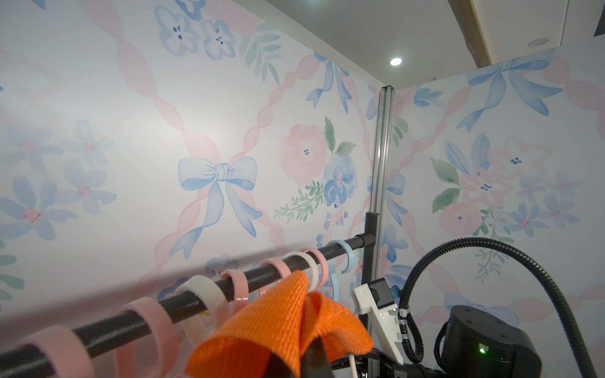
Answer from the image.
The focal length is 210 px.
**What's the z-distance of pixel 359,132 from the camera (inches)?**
25.0

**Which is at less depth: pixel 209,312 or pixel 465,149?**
pixel 209,312

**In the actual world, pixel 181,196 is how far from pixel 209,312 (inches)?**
9.8

